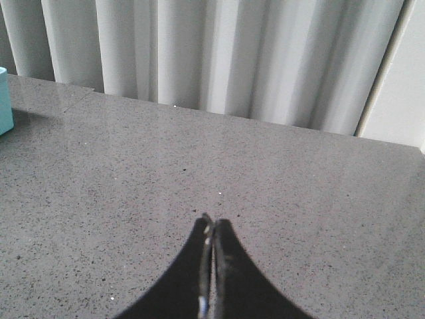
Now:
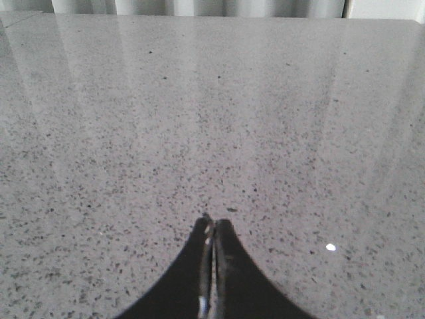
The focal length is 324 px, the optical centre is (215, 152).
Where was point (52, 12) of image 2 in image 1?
[102, 92]
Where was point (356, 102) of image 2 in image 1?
[347, 268]
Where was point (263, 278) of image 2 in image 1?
on the gripper
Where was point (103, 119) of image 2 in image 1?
[145, 263]
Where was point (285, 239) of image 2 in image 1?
out of view
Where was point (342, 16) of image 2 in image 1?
[355, 132]
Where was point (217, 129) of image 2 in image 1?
hidden
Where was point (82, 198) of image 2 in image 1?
out of view
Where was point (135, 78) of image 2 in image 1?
[171, 208]
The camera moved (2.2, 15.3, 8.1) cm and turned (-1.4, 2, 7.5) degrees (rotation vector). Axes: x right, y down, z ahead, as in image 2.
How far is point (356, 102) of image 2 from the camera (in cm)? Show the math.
In image 1: (347, 268)
Lens distortion: small
Without the rotation = (347, 268) rotated by (1.4, -2, -7.5) degrees = (346, 241)
Shift in y = 241 − 102 = 139 px
Pixels from centre = 241 − 152 = 89 px
Depth = (focal length × move down − pixels from centre × move ahead) ÷ shift = (324 × 15.3 − 89 × 8.1) ÷ 139 = (4957.2 − 720.9) ÷ 139 = 4236.3 ÷ 139 = 30.5 cm
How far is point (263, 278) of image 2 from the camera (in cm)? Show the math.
In image 1: it moves with the camera, so can't triangulate
Estimated depth ≈ 7.7 cm
